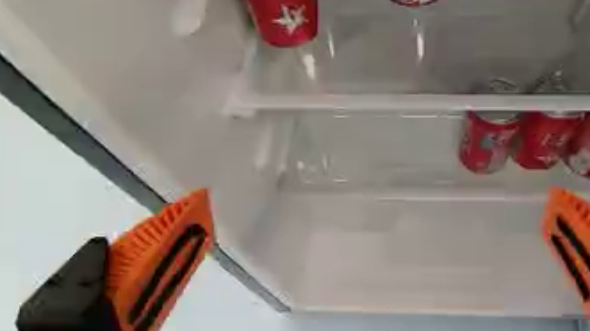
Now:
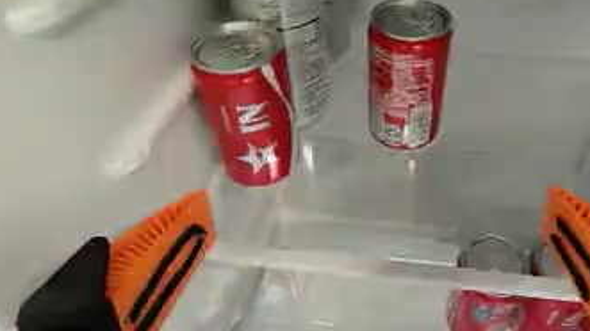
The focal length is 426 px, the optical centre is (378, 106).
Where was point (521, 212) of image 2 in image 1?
[518, 66]
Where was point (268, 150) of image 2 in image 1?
[298, 12]
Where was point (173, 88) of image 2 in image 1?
out of view
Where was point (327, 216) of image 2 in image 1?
[344, 84]
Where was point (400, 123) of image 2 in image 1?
out of view
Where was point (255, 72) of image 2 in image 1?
out of view
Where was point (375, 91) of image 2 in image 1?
out of view
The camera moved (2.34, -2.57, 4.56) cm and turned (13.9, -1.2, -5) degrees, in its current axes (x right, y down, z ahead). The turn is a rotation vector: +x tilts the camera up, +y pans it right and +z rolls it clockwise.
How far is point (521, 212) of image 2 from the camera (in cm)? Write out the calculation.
Match in image 1: (518, 66)
Lens distortion: small
Corrected for the turn = (518, 66) rotated by (-13.9, 1.2, 5) degrees = (528, 183)
Shift in y = 183 - 212 = -29 px
Pixels from centre = 183 - 106 = 77 px
Depth = (focal length * move down - pixels from centre * move ahead) / shift = (426 * (-2.57) - 77 * 4.56) / (-29) = (-1094.82 - 351.12) / (-29) = -1445.94 / (-29) = 49.9 cm
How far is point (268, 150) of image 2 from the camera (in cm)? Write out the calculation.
Match in image 1: (298, 12)
Lens distortion: small
Corrected for the turn = (298, 12) rotated by (-13.9, 1.2, 5) degrees = (313, 111)
Shift in x = 313 - 268 = 45 px
Pixels from centre = 313 - 378 = -65 px
Depth = (focal length * move right - pixels from centre * move ahead) / shift = (426 * 2.34 - (-65) * 4.56) / 45 = (996.84 - (-296.4)) / 45 = 1293.24 / 45 = 28.7 cm
